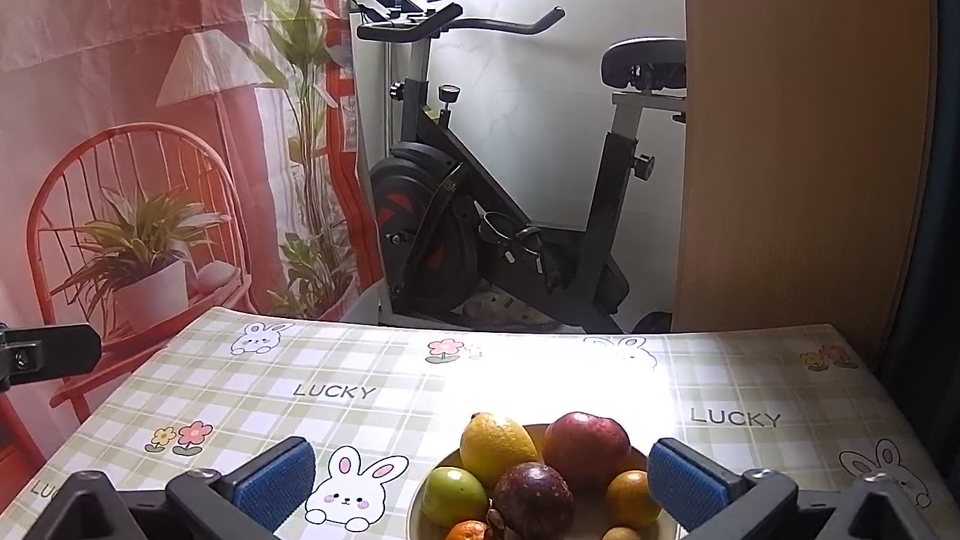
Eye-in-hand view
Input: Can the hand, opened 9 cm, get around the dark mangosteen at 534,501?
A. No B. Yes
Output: B
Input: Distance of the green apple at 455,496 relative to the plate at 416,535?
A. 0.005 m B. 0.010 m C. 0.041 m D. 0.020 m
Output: C
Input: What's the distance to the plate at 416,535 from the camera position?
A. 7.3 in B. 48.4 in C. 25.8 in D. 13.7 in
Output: D
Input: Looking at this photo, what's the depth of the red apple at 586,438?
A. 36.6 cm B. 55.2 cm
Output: A
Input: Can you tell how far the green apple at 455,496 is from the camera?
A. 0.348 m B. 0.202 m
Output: A
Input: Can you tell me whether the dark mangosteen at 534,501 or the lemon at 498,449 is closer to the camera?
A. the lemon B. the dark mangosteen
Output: B
